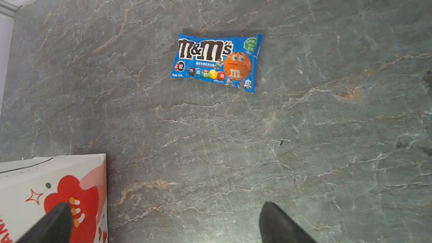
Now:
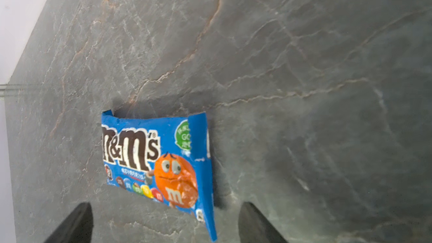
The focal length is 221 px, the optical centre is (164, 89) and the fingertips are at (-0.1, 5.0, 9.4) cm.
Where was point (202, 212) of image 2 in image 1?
[250, 81]
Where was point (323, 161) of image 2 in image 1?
[311, 61]
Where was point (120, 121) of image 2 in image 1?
[197, 38]
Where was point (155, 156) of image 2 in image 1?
[228, 53]
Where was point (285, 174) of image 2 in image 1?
[293, 67]
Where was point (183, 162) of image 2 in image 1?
[246, 56]
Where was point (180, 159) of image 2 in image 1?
[244, 55]
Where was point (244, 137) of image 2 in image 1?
[277, 52]
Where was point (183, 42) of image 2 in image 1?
[252, 3]
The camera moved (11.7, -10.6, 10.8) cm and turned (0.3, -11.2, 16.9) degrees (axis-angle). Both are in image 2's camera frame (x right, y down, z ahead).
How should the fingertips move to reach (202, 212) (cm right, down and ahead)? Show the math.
Same point in image 1: (250, 81)
Lens distortion: small
Corrected for the turn = (250, 81) rotated by (-0.3, 11.2, -16.9) degrees = (297, 47)
Parallax in y = 47 - 212 = -165 px
Pixels from centre = 47 - 89 = -42 px
Depth = (focal length × move down - pixels from centre × move ahead) / parallax = (221 × (-10.6) - (-42) × 10.8) / (-165) = (-2342.6 - (-453.6)) / (-165) = -1889 / (-165) = 11.4 cm
Right of the camera ≈ 2.0 cm
Down from the camera ≈ 5.9 cm
Offset = (right, down, depth) - fingertips = (2.0, 5.9, 11.4) - (-0.1, 5.0, 9.4) = (2.1, 0.9, 2.0) cm
Would closing now pinch that exact spot? maybe
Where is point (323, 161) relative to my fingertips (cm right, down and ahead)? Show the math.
Same point in image 1: (311, 61)
Lens distortion: small
Corrected for the turn = (311, 61) rotated by (-0.3, 11.2, -16.9) degrees = (365, 2)
Parallax in y = 2 - 161 = -159 px
Pixels from centre = 2 - 89 = -87 px
Depth = (focal length × move down - pixels from centre × move ahead) / parallax = (221 × (-10.6) - (-87) × 10.8) / (-159) = (-2342.6 - (-939.6)) / (-159) = -1403 / (-159) = 8.8 cm
Right of the camera ≈ 6.3 cm
Down from the camera ≈ 2.7 cm
Offset = (right, down, depth) - fingertips = (6.3, 2.7, 8.8) - (-0.1, 5.0, 9.4) = (6.4, -2.3, -0.6) cm
Would closing now pinch that exact spot? no
